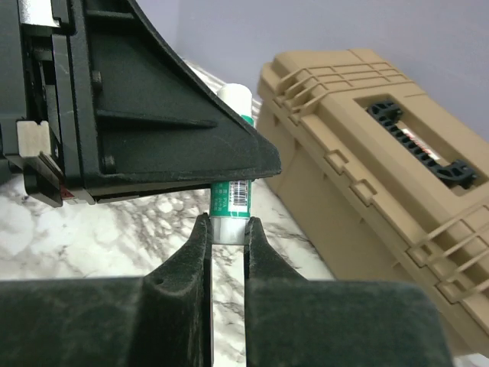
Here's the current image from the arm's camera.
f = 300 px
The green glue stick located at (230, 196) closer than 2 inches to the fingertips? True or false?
True
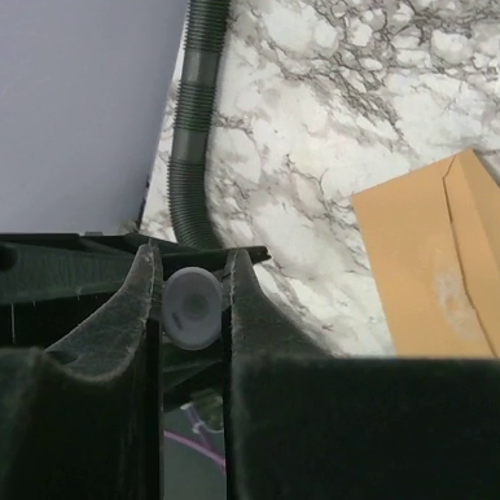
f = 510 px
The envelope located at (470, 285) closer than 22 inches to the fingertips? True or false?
True
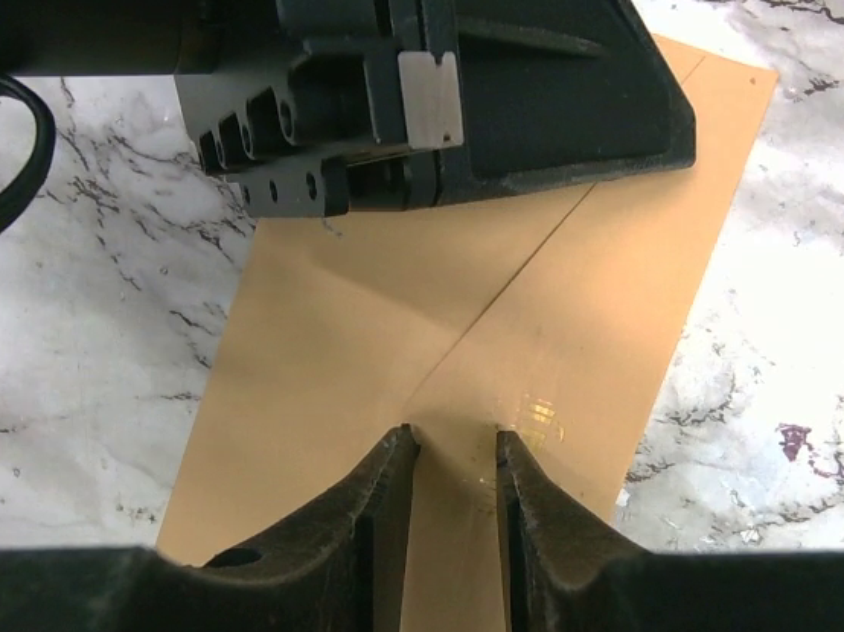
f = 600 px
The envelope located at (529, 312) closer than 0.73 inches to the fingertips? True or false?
False
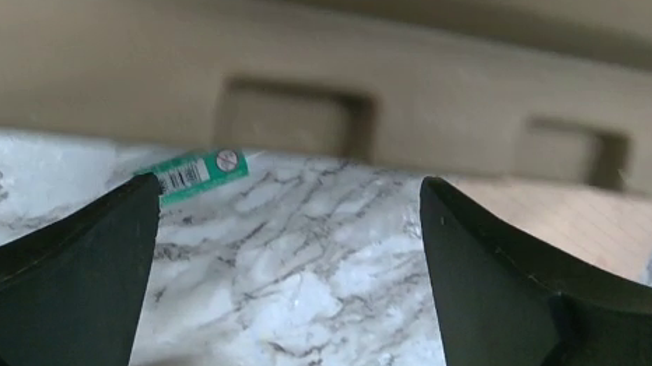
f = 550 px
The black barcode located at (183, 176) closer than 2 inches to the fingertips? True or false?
False
